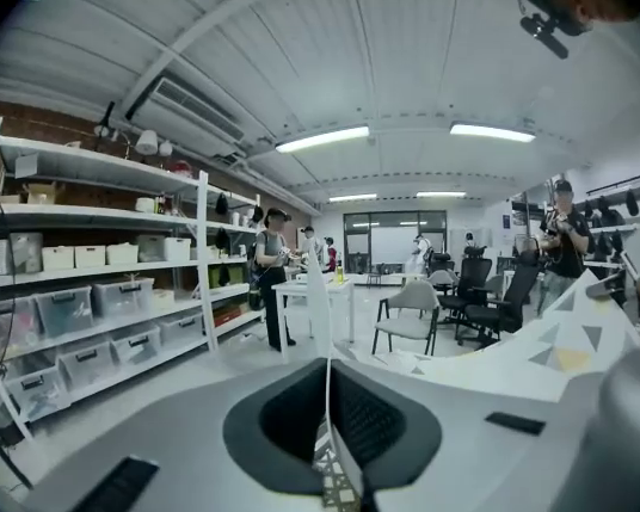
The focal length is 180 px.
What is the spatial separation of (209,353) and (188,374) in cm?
38.0

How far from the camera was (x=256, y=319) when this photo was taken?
8.773 ft

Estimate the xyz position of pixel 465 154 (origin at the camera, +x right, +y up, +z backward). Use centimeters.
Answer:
(257.3, 188.9, -252.9)

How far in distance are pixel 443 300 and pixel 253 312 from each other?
269.5 centimetres

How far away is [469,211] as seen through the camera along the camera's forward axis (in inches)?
172.65

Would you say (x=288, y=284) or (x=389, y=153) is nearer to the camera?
(x=288, y=284)

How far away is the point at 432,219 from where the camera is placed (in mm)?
4750

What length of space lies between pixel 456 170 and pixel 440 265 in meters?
2.084

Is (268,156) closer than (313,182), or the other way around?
(268,156)

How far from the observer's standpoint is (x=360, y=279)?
18.184 ft

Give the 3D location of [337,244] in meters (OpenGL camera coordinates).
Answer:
(0.546, 0.382, -5.693)

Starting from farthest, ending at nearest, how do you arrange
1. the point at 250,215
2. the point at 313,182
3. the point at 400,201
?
the point at 400,201 → the point at 313,182 → the point at 250,215

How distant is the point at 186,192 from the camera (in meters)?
1.826

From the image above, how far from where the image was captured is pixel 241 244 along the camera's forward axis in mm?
2695

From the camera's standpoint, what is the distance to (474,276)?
193.5cm

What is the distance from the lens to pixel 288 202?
14.616ft

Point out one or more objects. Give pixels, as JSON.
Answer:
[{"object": "tablecloth", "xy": [536, 352]}, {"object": "grey chair", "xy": [411, 308]}]

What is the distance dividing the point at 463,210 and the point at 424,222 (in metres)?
1.291
